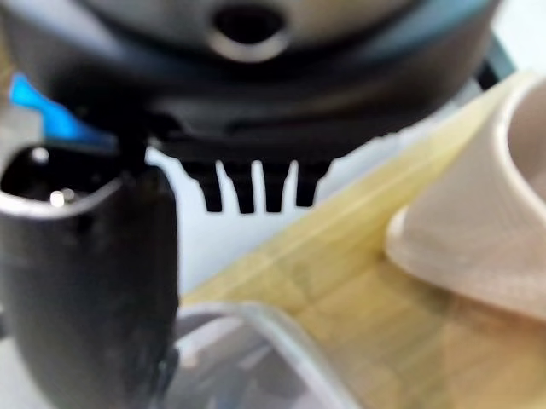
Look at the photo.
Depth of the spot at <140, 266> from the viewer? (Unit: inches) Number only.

2.9

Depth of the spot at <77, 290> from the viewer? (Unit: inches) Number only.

2.6

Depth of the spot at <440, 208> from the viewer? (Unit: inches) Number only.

5.1

